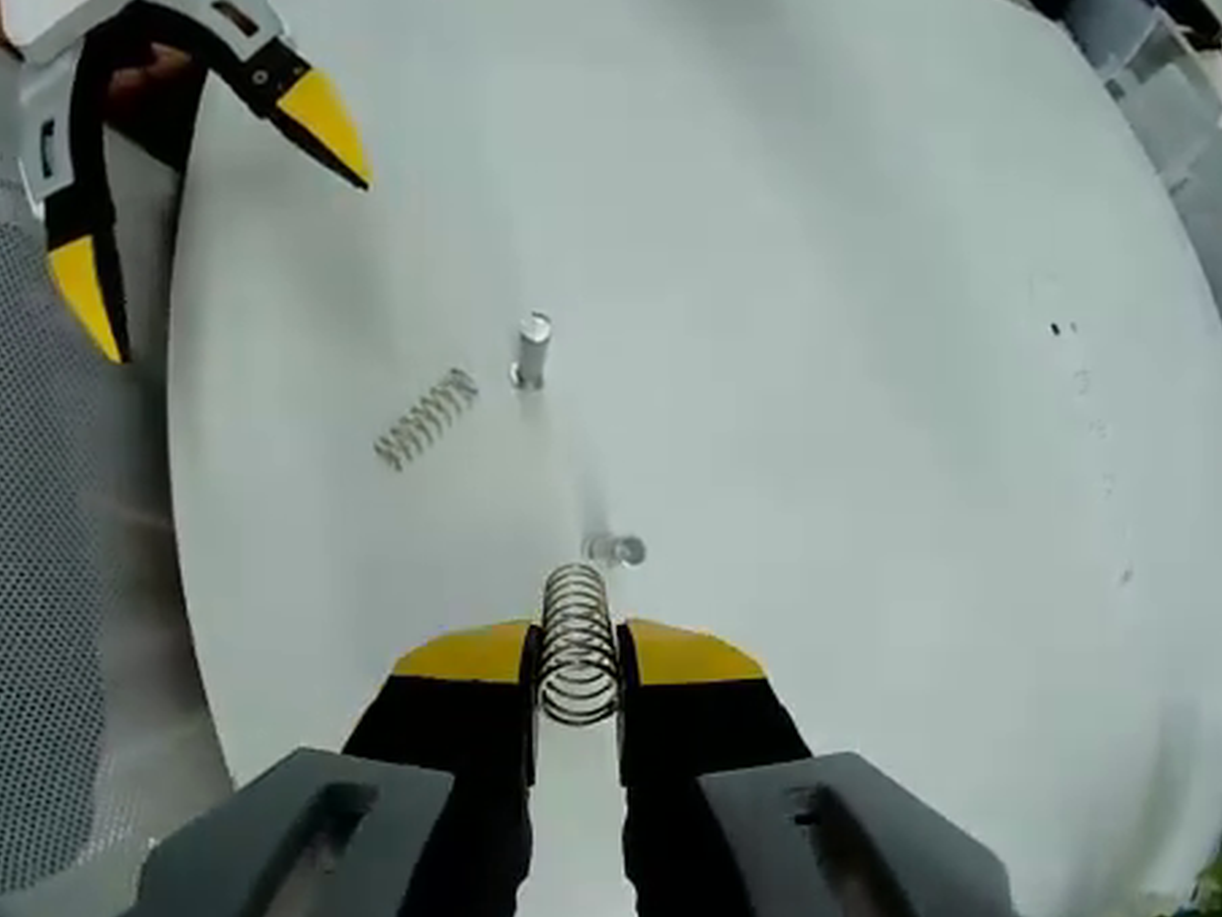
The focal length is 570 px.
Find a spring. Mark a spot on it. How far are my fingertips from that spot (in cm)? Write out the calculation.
Where the fingertips would meet: pixel (575, 638), depth ~ 12.5 cm
Spring: pixel (455, 393), depth ~ 25.8 cm
Ahead = object depth - fingertip depth = 25.8 - 12.5 = 13.3 cm
Right of the fingertips ~ -5.1 cm
Down from the fingertips ~ -5.4 cm
Distance = sqrt(ahead**2 + right**2 + down**2) = sqrt(13.3**2 + (-5.1)**2 + (-5.4)**2) = 15.2 cm
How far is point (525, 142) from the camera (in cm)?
30.9
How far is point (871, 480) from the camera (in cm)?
26.5
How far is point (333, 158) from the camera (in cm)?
18.1
